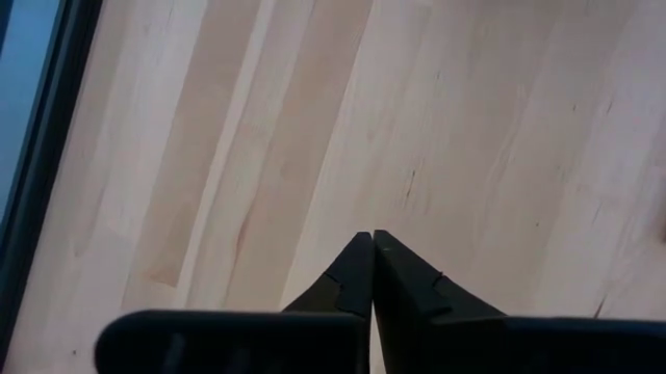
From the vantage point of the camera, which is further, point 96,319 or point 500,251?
point 96,319

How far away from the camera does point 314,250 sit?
0.926 ft

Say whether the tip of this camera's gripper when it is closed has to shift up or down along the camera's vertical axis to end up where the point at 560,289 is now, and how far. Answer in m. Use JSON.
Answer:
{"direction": "down", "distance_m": 0.059}

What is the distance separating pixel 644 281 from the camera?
255 millimetres

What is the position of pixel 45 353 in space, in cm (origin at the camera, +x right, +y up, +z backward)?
(-26.9, -15.1, -30.9)

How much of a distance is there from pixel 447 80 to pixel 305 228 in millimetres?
168

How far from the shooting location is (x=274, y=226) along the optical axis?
28.6cm

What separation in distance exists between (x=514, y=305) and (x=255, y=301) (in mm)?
212

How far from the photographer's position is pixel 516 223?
0.870ft

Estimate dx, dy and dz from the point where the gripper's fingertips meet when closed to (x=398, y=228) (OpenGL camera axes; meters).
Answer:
(0.040, -0.012, -0.166)

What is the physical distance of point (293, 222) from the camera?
0.28 meters

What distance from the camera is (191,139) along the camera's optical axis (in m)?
0.29

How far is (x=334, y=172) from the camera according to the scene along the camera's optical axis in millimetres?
280

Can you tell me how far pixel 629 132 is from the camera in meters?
0.26

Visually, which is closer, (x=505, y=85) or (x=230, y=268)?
(x=505, y=85)

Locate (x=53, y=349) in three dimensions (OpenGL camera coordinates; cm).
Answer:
(-26.1, -14.7, -30.8)

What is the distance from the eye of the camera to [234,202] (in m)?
0.29

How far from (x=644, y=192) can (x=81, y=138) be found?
0.47 metres

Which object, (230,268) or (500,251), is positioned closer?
(500,251)

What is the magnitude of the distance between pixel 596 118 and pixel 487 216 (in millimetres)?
112

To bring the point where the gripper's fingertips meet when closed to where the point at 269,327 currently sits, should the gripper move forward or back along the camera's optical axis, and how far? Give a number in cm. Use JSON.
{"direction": "back", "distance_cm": 7.5}

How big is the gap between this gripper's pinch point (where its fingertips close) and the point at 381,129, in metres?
0.18

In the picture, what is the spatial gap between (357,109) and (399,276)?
22.2cm

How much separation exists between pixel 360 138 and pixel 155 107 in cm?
18.4

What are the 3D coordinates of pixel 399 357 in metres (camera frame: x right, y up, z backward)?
(0.013, -0.036, -0.072)
